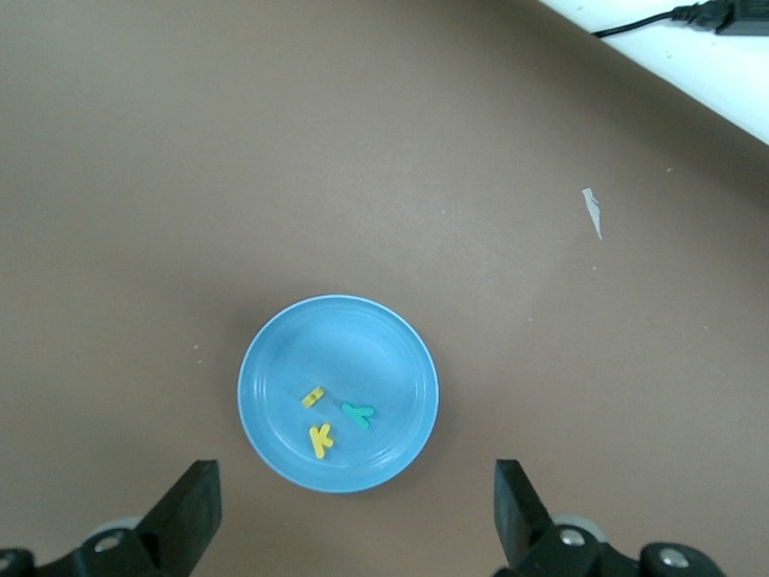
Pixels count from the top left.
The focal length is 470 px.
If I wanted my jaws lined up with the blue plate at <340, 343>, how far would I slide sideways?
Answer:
left by 3.9 centimeters
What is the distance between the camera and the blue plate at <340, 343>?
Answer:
47.3 centimeters
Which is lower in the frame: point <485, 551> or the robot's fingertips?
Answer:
point <485, 551>
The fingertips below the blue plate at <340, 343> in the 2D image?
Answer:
yes
